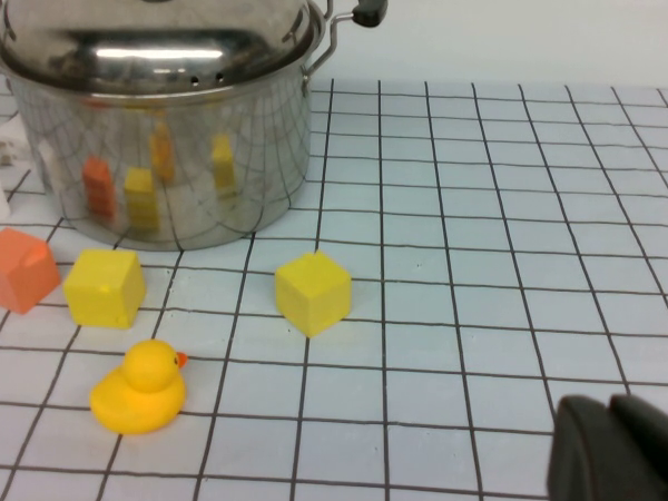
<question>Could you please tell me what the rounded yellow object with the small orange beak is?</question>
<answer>A toy duck.</answer>
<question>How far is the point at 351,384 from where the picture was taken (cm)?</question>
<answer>40.8 cm.</answer>
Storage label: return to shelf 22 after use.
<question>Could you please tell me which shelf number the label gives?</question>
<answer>The label gives shelf 22.</answer>
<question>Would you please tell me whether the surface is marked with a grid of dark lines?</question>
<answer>Yes, it is.</answer>
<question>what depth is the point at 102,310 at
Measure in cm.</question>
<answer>42.9 cm.</answer>
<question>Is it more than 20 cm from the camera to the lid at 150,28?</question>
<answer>Yes.</answer>
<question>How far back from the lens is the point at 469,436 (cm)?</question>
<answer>38.3 cm.</answer>
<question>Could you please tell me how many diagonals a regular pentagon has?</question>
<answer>Five diagonals.</answer>
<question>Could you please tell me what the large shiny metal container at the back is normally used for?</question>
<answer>It is normally used for cooking food, such as soups or stews.</answer>
